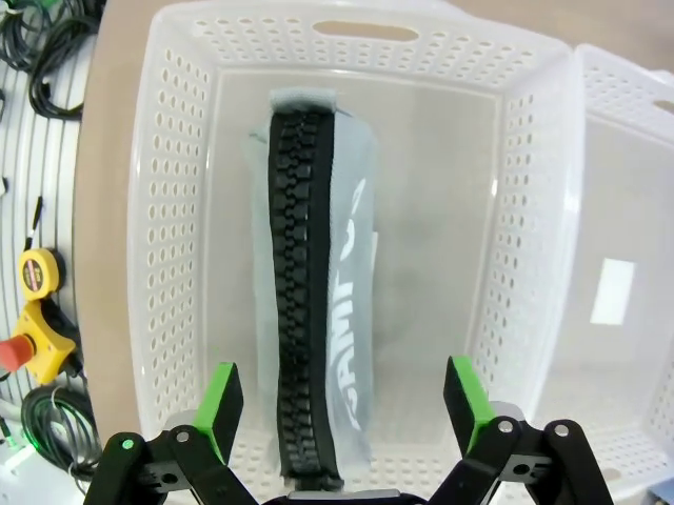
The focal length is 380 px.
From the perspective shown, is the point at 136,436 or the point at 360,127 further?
the point at 360,127

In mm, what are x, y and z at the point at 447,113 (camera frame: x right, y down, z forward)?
(70, -93, 224)

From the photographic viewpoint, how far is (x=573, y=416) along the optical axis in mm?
258

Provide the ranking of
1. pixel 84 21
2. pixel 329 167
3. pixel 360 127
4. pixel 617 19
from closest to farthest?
1. pixel 329 167
2. pixel 360 127
3. pixel 617 19
4. pixel 84 21

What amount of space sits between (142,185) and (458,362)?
16.3 cm

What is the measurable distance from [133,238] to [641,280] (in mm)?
353

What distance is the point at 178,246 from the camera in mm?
215

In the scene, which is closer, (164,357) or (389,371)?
(164,357)

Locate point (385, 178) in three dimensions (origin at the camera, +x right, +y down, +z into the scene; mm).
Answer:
(30, -51, 232)

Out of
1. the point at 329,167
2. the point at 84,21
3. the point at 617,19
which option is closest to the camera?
the point at 329,167

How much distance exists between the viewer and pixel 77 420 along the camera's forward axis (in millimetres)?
406

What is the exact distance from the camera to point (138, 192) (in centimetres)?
16.8

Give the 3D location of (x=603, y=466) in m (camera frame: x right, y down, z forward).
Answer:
(0.215, 0.166, 0.221)

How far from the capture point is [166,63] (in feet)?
0.544

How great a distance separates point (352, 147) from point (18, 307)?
0.523 meters

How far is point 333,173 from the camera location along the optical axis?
148 millimetres

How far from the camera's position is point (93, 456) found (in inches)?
16.18

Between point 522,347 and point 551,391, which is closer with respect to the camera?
point 522,347

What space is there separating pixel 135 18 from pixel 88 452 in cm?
53.4

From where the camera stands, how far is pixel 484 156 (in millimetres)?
228

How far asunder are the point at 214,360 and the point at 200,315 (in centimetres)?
3.5

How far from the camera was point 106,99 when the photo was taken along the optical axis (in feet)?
0.748

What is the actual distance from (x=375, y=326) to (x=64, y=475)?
54.5 cm
